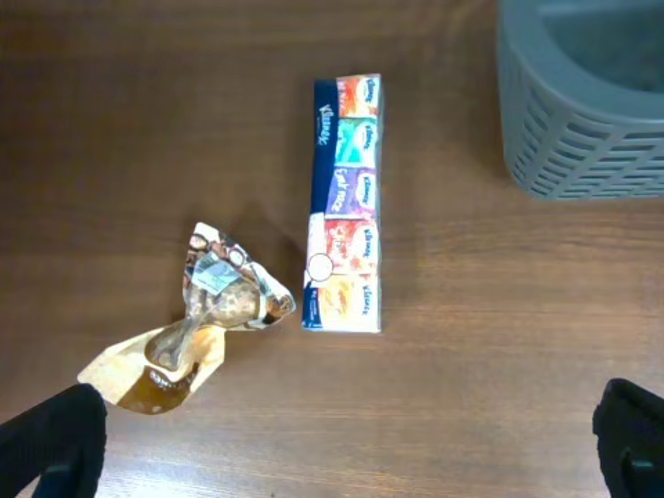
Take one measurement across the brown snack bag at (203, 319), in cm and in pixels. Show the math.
Real size: about 18.4 cm
Edge pixels: (132, 410), (251, 259)
Apparent size = sqrt((251 - 132)^2 + (410 - 259)^2) = 192 px
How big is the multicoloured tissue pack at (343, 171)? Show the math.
Real size: about 26.3 cm
Edge pixels: (341, 331), (345, 78)
Apparent size = sqrt((345 - 341)^2 + (331 - 78)^2) = 253 px
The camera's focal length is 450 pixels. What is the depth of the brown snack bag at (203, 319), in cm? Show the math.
Distance = focal length * real size / apparent size = 450 * 18.4 / 192 = 43.1 cm
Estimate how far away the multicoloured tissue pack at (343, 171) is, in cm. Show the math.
Distance = focal length * real size / apparent size = 450 * 26.3 / 253 = 46.8 cm
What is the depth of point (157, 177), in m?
0.553
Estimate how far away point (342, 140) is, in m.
0.460
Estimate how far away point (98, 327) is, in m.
0.522
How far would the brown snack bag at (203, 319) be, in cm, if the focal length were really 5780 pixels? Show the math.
Distance = focal length * real size / apparent size = 5780 * 18.4 / 192 = 553.9 cm
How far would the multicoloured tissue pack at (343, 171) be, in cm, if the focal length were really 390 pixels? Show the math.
Distance = focal length * real size / apparent size = 390 * 26.3 / 253 = 40.5 cm
